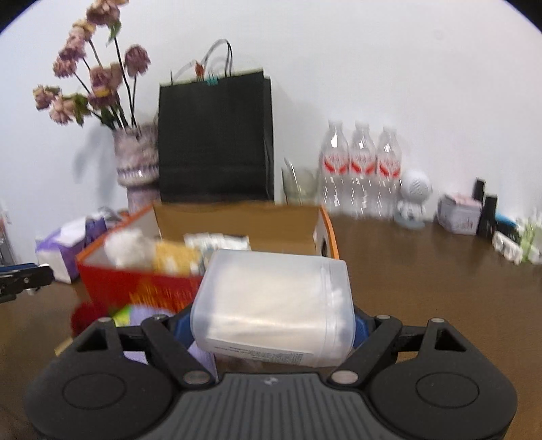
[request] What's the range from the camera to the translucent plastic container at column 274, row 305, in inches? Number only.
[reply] 4.4
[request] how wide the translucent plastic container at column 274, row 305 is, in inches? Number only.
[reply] 2.9
